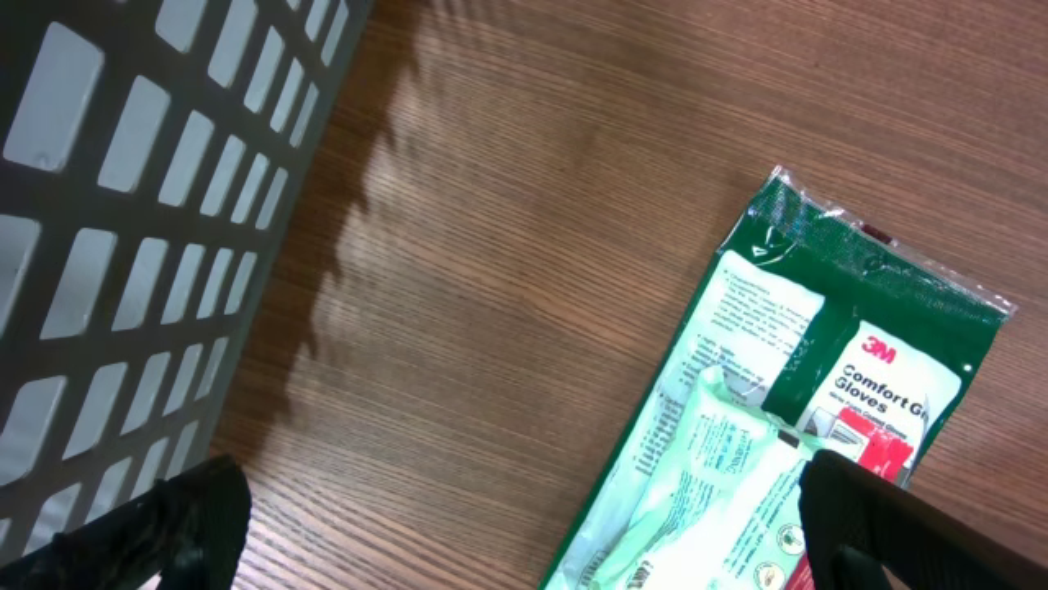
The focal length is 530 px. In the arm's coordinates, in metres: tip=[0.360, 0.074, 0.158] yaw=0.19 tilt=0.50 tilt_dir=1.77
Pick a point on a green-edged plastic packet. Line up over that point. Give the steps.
Green-edged plastic packet: at (842, 328)
Spot straight below the gripper: (524, 378)
Error right in the picture ~ 0.153 m
Error up in the picture ~ 0.026 m
Picture right, in the arm's axes = (cos(yaw), sin(yaw)) = (cos(0.19), sin(0.19)) = (0.982, 0.189)
Picture up, in the arm's axes = (-sin(yaw), cos(yaw)) = (-0.189, 0.982)
Move = error right * picture right + error up * picture up = 0.153 * (0.982, 0.189) + 0.026 * (-0.189, 0.982) = (0.145, 0.054) m
Goal = tip + move = (0.360, 0.074) + (0.145, 0.054) = (0.505, 0.128) m
Length of the move = sqrt(0.145**2 + 0.054**2) = 0.155 m
Already lined up (within 0.02 m)? 0.155 >= 0.02, so no
